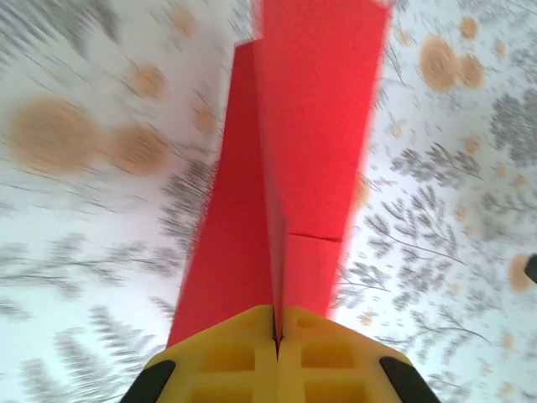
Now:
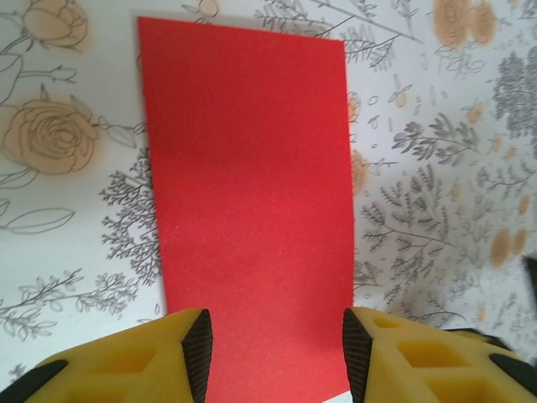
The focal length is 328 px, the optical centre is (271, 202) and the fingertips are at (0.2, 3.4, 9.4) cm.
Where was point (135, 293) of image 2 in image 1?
[180, 264]
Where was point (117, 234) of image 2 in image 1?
[171, 218]
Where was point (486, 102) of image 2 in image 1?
[483, 135]
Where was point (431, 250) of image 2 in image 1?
[440, 264]
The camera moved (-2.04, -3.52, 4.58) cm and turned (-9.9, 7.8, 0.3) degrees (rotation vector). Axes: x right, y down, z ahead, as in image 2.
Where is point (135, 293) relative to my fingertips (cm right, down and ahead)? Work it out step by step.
Same point in image 1: (180, 264)
Lens distortion: small
With the camera's turn undone = (180, 264) rotated by (9.9, -7.8, -0.3) degrees = (132, 209)
Disparity in y = 209 - 293 = -84 px
Pixels from centre = 209 - 202 = 7 px
Depth = (focal length * move down - pixels from centre * move ahead) / disparity = (328 * (-3.52) - 7 * 4.58) / (-84) = (-1154.56 - 32.06) / (-84) = -1186.62 / (-84) = 14.1 cm
Right of the camera = (x - centre x) * depth / focal length = (135 - 271) * 14.1 / 328 = -5.8 cm
Down from the camera = (y - centre y) * depth / focal length = (293 - 202) * 14.1 / 328 = 3.9 cm
From the fingertips = (right, down, depth) - fingertips = (-5.8, 3.9, 14.1) - (0.2, 3.4, 9.4) = (-6.0, 0.5, 4.7) cm
Would closing now pinch that exact spot? no
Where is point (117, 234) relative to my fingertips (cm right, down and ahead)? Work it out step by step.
Same point in image 1: (171, 218)
Lens distortion: small
With the camera's turn undone = (171, 218) rotated by (9.9, -7.8, -0.3) degrees = (119, 161)
Disparity in y = 161 - 234 = -73 px
Pixels from centre = 161 - 202 = -41 px
Depth = (focal length * move down - pixels from centre * move ahead) / disparity = (328 * (-3.52) - (-41) * 4.58) / (-73) = (-1154.56 - (-187.78)) / (-73) = -966.78 / (-73) = 13.2 cm
Right of the camera = (x - centre x) * depth / focal length = (117 - 271) * 13.2 / 328 = -6.2 cm
Down from the camera = (y - centre y) * depth / focal length = (234 - 202) * 13.2 / 328 = 1.3 cm
From the fingertips = (right, down, depth) - fingertips = (-6.2, 1.3, 13.2) - (0.2, 3.4, 9.4) = (-6.4, -2.1, 3.8) cm
Would closing now pinch that exact spot? no
